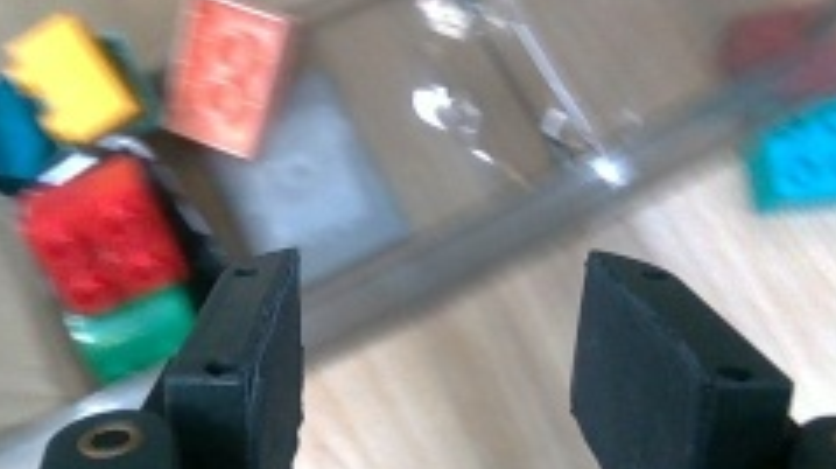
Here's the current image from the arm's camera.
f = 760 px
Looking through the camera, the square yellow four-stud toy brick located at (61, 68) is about 21.4 centimeters away.
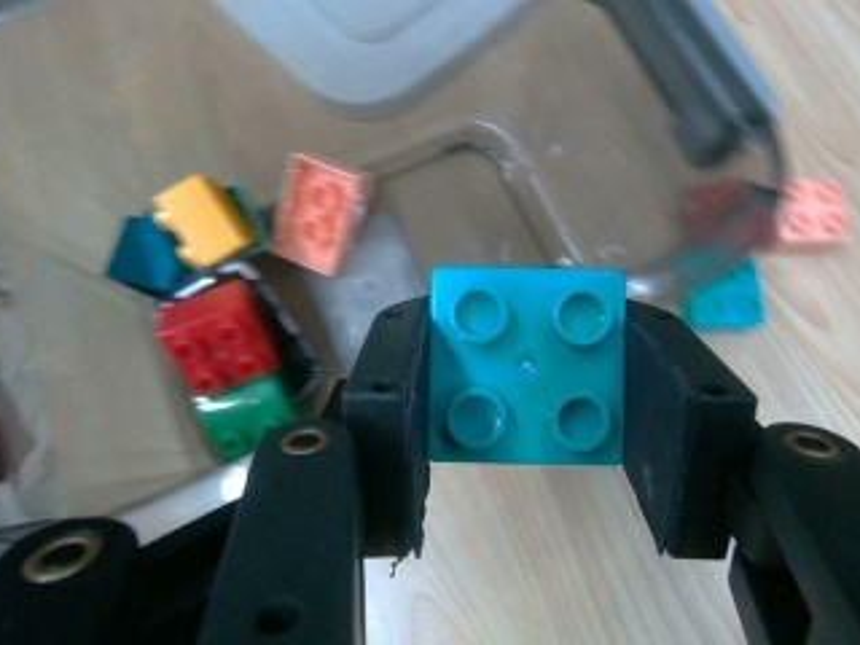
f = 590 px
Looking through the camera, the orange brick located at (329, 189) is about 26.2 centimeters away.
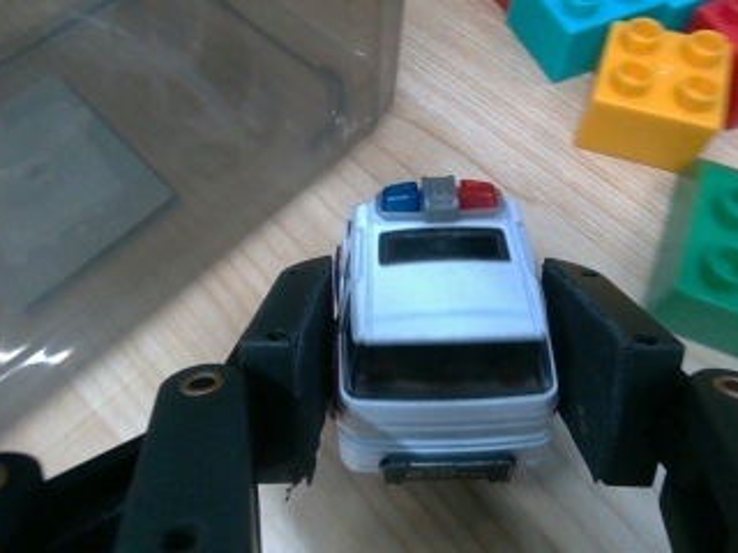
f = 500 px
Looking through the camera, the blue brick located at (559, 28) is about 14.4 centimeters away.
